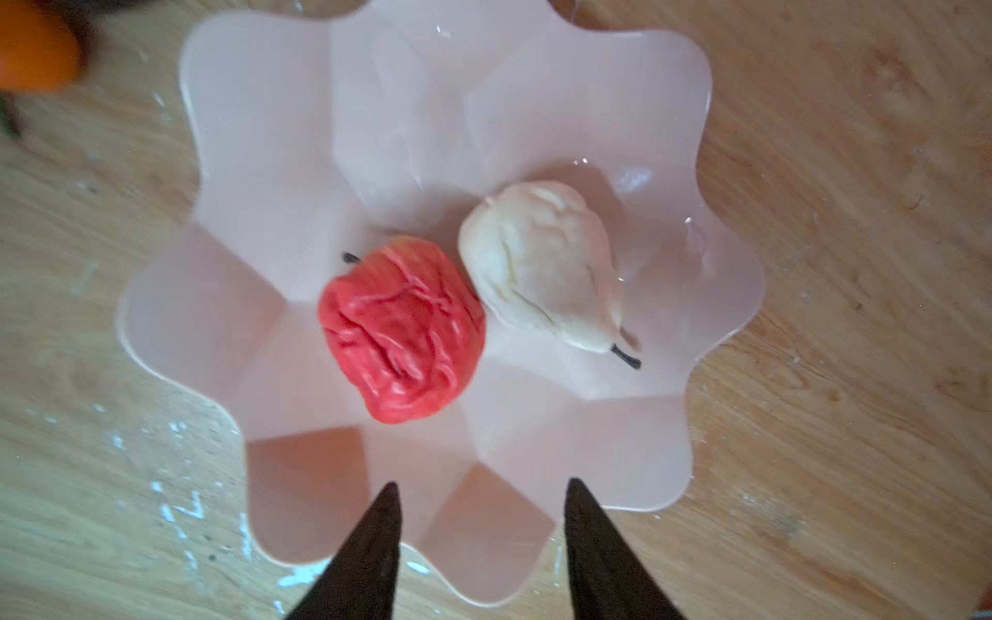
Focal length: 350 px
- Set the gripper width for the wrinkled red apple: how wide is it?
- about 0.061 metres
- what is distance of the fruit bowl to the camera
- about 0.143 metres
- I'm curious how wide the pale pear is.
- about 0.060 metres
